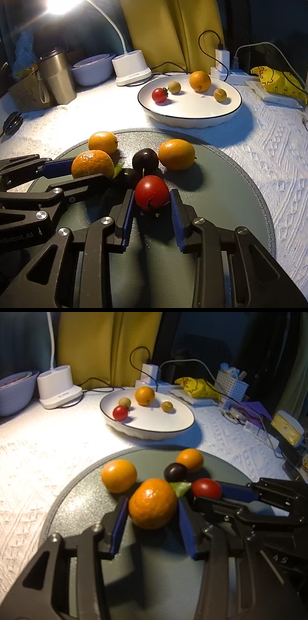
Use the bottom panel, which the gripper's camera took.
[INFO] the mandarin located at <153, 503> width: 4 cm.
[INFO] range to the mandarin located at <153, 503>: 10 cm.
